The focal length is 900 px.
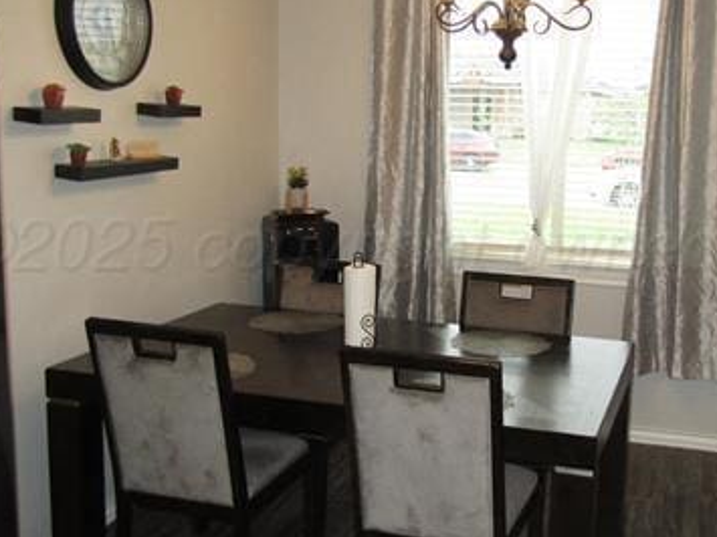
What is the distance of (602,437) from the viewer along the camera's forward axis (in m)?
2.54

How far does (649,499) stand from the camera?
3822 millimetres

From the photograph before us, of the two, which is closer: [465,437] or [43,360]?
[465,437]

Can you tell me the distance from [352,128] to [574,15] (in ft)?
4.25

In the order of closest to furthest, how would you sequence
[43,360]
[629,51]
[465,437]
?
[465,437] → [43,360] → [629,51]

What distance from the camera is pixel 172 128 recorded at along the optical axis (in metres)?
3.98

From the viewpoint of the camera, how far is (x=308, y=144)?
192 inches

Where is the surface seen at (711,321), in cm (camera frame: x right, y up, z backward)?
(167, -26, -410)

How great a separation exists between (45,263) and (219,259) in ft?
3.90

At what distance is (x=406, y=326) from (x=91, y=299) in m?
1.20

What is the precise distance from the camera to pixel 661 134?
13.3ft

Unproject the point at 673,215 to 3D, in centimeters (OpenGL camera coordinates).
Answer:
(150, 25, -412)

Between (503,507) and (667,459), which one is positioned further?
(667,459)

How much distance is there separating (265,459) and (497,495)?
89 centimetres

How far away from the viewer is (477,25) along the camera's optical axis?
170 inches

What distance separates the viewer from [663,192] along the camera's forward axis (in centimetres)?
410

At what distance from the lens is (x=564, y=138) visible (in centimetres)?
429

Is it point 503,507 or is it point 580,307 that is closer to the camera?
point 503,507

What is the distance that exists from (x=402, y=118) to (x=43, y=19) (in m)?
1.83

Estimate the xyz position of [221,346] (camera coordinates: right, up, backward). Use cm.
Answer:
(-39, -23, -269)

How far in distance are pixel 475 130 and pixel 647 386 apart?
1.56 meters

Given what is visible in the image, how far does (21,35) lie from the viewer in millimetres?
3109

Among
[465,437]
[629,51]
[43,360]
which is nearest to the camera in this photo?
[465,437]
